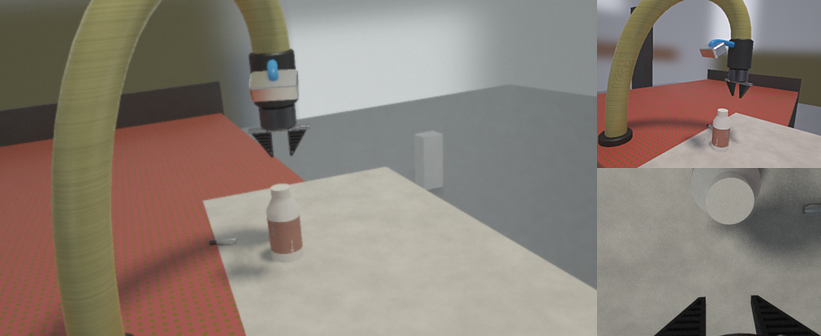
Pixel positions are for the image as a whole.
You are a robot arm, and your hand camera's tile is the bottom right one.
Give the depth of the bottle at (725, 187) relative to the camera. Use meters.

0.153

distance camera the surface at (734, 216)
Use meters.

0.163

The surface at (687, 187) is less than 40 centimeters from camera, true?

Yes

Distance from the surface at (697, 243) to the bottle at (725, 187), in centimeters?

15.5

